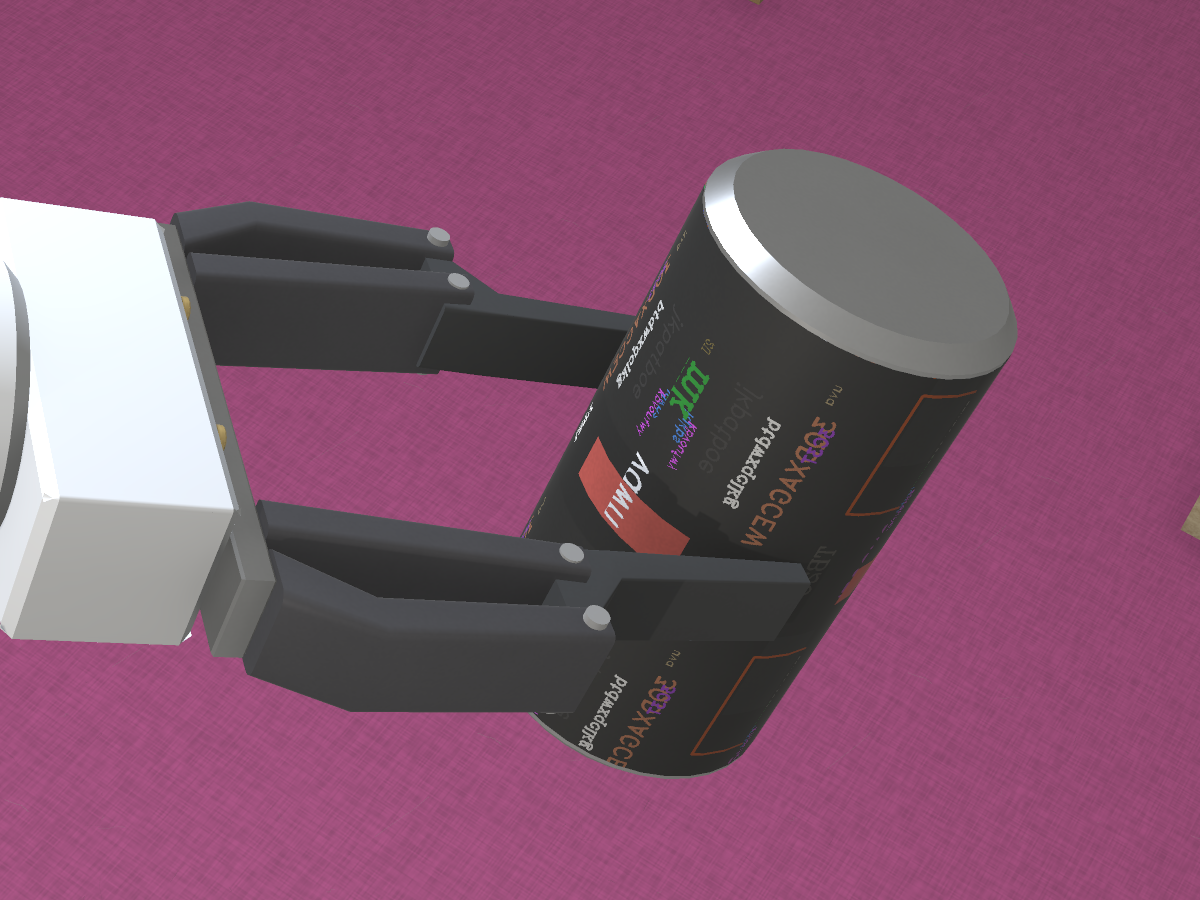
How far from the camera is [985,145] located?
206.3 centimetres

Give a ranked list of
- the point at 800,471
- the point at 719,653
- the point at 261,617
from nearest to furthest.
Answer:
the point at 261,617 → the point at 800,471 → the point at 719,653

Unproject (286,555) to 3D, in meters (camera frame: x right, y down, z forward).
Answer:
(-0.052, 0.018, 0.347)

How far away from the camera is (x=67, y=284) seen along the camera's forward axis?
360 mm

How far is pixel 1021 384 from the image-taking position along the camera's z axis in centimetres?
187.5

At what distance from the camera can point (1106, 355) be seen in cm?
190.8

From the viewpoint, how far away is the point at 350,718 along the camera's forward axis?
1.594 metres

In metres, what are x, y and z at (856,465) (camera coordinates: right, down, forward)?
(0.047, 0.003, 0.385)

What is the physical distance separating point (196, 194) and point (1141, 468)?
883 millimetres

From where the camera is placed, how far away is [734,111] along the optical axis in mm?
2056

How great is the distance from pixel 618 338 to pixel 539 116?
161.5cm

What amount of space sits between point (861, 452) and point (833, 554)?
0.089 ft

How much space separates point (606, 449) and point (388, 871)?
3.820 ft

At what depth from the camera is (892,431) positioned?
381 millimetres

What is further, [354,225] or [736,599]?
[354,225]

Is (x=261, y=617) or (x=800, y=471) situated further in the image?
(x=800, y=471)

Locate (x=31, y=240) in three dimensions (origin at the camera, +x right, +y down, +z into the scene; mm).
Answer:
(-99, -37, 365)

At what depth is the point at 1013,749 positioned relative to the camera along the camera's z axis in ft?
5.379

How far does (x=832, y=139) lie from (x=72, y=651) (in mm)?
897

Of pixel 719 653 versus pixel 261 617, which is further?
pixel 719 653

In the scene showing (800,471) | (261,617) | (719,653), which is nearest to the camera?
(261,617)

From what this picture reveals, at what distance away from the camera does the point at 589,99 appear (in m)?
2.044

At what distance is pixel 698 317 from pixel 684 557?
0.145 feet
